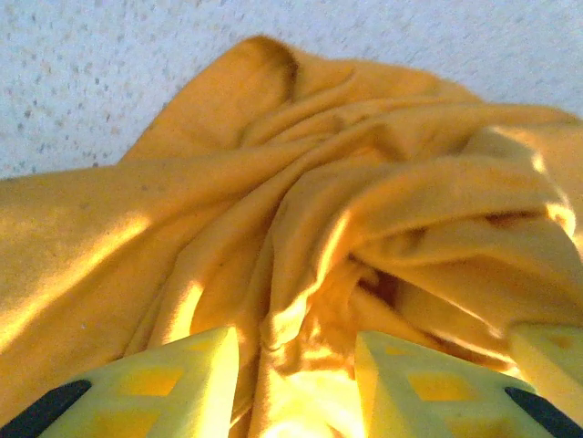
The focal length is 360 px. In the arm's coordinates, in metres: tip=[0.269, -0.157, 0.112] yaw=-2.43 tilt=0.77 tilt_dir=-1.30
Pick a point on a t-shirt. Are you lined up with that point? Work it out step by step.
T-shirt: at (300, 227)
Where the gripper would land if lowered straight down: (237, 327)
Offset right in the image ≈ 0.016 m
Offset up in the image ≈ 0.039 m
Image right, in the arm's axes = (cos(yaw), sin(yaw)) = (cos(-2.43), sin(-2.43)) = (-0.757, -0.653)
Image up, in the arm's axes = (-sin(yaw), cos(yaw)) = (0.653, -0.757)
Move = offset right × image right + offset up × image up = 0.016 × (-0.757, -0.653) + 0.039 × (0.653, -0.757) = (0.013, -0.040) m
New position = tip + move = (0.269, -0.157) + (0.013, -0.040) = (0.282, -0.197) m
Distance to move = √(0.013² + (-0.040)²) = 0.042 m
Lined up (within 0.02 m)? 0.042 ≥ 0.02, so no
